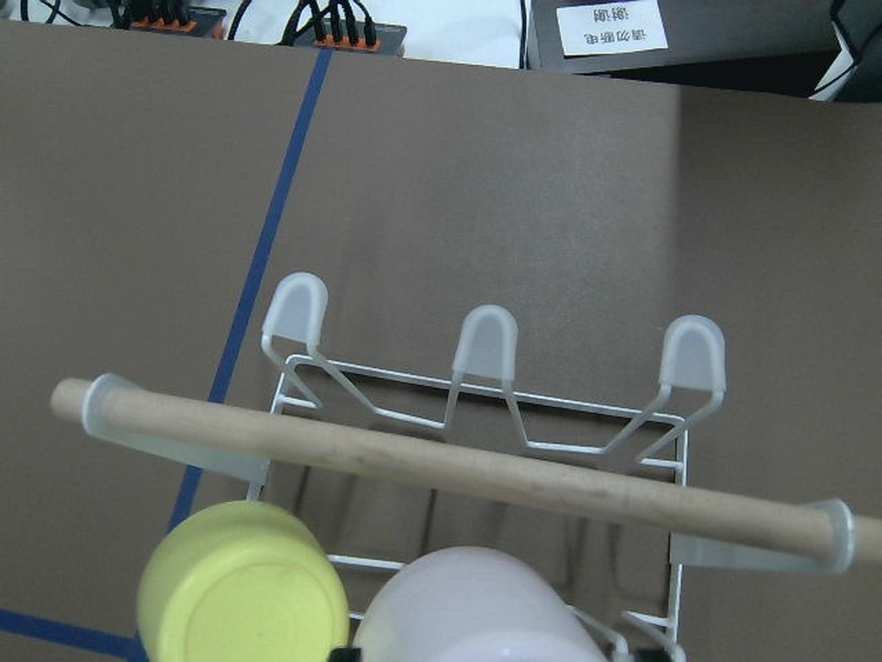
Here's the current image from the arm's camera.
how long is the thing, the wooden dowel 8.4in.
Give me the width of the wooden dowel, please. 0.5in.
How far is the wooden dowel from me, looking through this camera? 7.1in.
